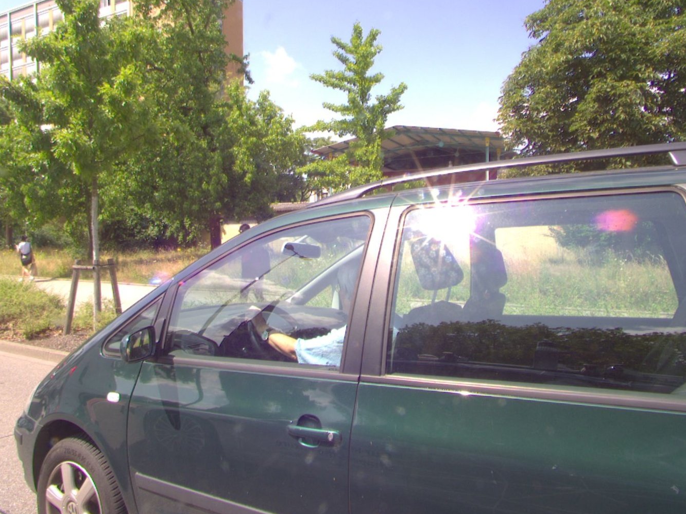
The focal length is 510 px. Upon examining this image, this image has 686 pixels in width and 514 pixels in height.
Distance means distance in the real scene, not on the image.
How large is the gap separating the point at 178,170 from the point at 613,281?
18893 mm

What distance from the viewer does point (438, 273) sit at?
1672 millimetres

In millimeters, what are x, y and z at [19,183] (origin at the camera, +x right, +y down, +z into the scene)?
(-11661, -2520, 17495)

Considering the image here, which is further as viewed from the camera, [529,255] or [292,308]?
[292,308]

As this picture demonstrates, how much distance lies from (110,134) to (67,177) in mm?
1006

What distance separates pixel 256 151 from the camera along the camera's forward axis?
64.3 feet

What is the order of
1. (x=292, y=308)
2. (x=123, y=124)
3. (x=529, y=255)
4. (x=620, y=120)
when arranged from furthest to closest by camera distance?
(x=620, y=120) → (x=123, y=124) → (x=292, y=308) → (x=529, y=255)

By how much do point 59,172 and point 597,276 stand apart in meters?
7.78

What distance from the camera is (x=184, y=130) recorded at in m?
8.54

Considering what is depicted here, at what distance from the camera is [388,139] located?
16.5 metres

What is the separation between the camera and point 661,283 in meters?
1.43

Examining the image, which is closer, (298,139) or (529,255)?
(529,255)

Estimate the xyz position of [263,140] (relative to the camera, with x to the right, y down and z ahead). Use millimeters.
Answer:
(-2666, -3757, 16784)

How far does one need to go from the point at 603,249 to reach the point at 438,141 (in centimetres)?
4745

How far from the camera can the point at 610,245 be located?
1411 mm

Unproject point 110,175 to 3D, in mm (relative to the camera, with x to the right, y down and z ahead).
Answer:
(-4083, -1376, 8625)

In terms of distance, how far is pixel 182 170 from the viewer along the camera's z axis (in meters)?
19.5

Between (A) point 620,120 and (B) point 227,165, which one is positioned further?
(B) point 227,165

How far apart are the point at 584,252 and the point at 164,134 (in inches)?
321

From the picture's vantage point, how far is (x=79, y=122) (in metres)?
7.52

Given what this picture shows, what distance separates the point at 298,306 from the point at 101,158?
19.6 feet

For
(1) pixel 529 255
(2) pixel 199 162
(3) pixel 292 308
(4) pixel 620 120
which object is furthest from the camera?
(2) pixel 199 162

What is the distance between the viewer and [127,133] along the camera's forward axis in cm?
851
